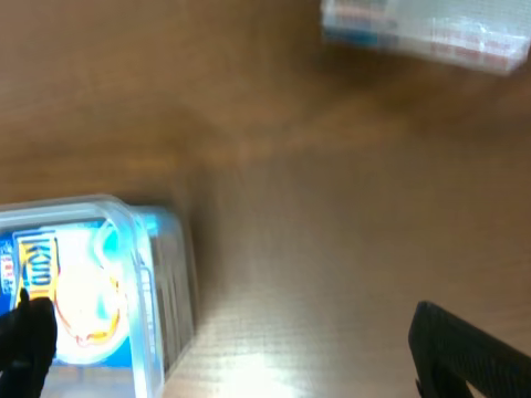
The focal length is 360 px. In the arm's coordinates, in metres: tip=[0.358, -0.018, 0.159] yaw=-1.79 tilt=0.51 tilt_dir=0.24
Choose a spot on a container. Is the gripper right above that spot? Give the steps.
Container: pixel (92, 250)
Where the gripper would land: (289, 251)
Offset right in the picture: about -0.123 m
Offset up in the picture: about 0.002 m
Picture right, in the arm's axes = (cos(yaw), sin(yaw)) = (cos(-1.79), sin(-1.79)) = (-0.217, -0.976)
Picture up, in the arm's axes = (-sin(yaw), cos(yaw)) = (0.976, -0.217)
Move = offset right * picture right + offset up * picture up = -0.123 * (-0.217, -0.976) + 0.002 * (0.976, -0.217) = (0.029, 0.120) m
Goal = tip + move = (0.358, -0.018) + (0.029, 0.120) = (0.387, 0.102) m
Distance to move = sqrt(0.029^2 + 0.120^2) = 0.123 m
Lined up (within 0.02 m)? 0.123 >= 0.02, so no
